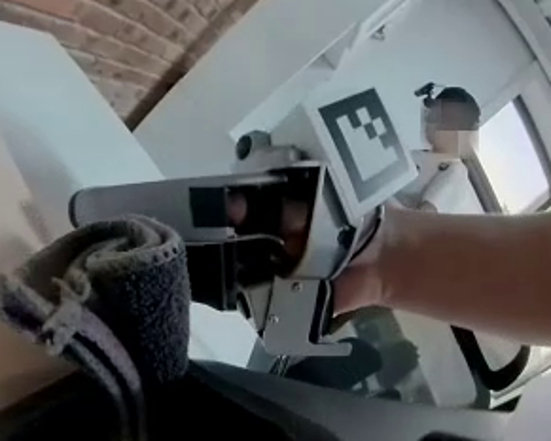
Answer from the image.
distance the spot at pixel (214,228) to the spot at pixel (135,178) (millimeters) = 250
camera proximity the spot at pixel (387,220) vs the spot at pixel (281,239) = spot at pixel (281,239)
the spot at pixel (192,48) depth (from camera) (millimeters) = 874
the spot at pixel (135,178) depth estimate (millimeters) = 329
